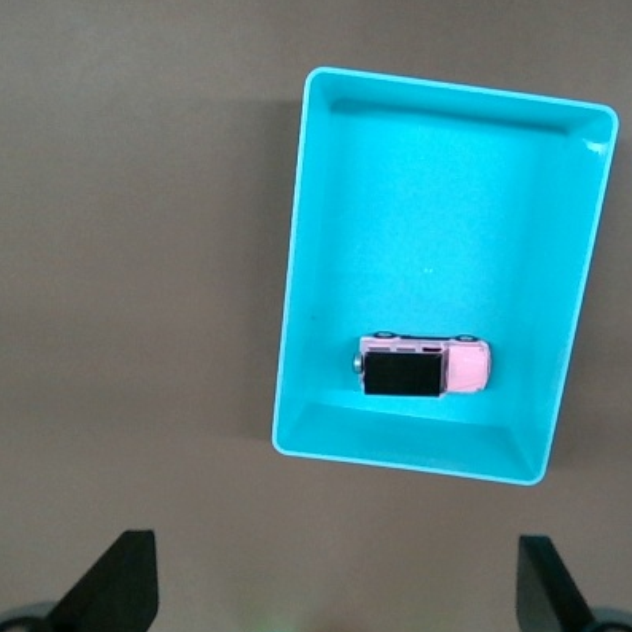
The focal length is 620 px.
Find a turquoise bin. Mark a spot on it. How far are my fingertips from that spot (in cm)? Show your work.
Where the fingertips would meet: at (342, 548), depth ≈ 16.4 cm
Turquoise bin: at (448, 201), depth ≈ 56.0 cm
Forward = object depth - fingertip depth = 56.0 - 16.4 = 39.6 cm
Right of the fingertips ≈ 7.0 cm
Down from the fingertips ≈ -17.1 cm
Total distance = √(forward² + right² + down²) = √(39.6² + 7.0² + (-17.1)²) = 43.7 cm
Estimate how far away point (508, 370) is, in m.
0.59
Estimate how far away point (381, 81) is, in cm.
46.1
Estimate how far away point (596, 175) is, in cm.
48.0
